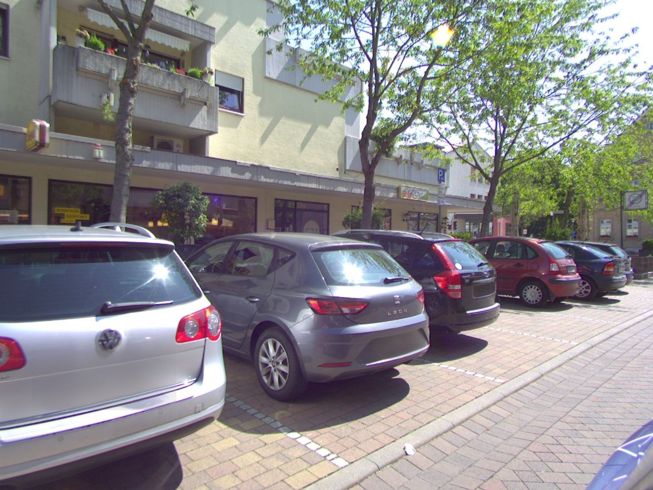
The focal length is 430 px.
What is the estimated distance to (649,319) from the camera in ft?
29.1

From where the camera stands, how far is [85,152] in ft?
29.8

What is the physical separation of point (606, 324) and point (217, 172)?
913 cm

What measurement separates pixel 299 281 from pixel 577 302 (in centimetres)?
908

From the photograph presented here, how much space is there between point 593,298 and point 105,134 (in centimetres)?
1345

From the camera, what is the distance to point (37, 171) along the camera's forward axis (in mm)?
10160

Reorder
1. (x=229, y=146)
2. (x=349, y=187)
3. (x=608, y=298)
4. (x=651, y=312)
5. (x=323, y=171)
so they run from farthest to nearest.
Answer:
(x=323, y=171) → (x=349, y=187) → (x=229, y=146) → (x=608, y=298) → (x=651, y=312)

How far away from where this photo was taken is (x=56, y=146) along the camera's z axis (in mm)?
8666

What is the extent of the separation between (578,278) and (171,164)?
32.0 feet

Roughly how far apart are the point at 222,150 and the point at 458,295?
10.4 m

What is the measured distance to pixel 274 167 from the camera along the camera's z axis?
1549cm

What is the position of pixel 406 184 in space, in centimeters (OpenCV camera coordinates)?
(384, -284, 2143)

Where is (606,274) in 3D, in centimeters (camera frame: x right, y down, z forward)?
(675, 67, 1116)

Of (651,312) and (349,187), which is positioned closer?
(651,312)

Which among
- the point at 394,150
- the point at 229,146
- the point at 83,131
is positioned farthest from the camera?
the point at 394,150

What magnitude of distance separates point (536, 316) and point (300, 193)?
9.97 m

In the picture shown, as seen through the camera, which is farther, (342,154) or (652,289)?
(342,154)

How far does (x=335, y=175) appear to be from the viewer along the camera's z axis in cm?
1788

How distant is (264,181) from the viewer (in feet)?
44.0

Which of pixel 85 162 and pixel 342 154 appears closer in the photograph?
pixel 85 162

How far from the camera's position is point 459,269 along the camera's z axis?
5.65 meters

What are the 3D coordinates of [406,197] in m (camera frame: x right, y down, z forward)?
(3.22, -1.86, 17.90)

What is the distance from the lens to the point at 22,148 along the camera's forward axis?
8213 millimetres
